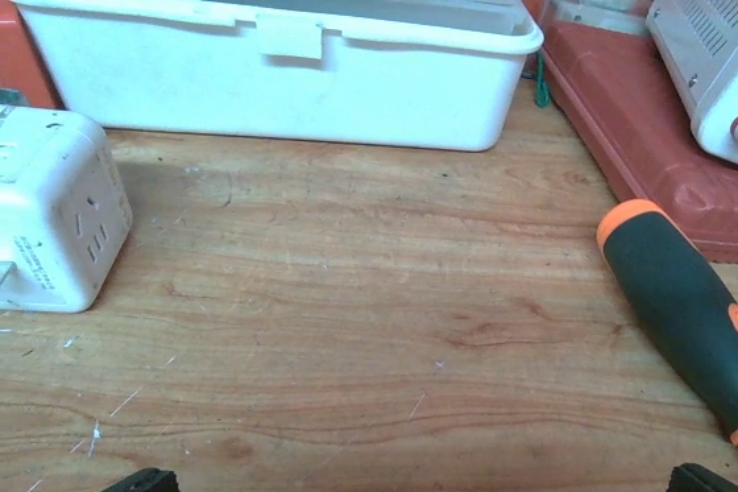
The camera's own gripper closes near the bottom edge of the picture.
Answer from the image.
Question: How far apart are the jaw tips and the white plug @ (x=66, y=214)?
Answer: approx. 6.3 in

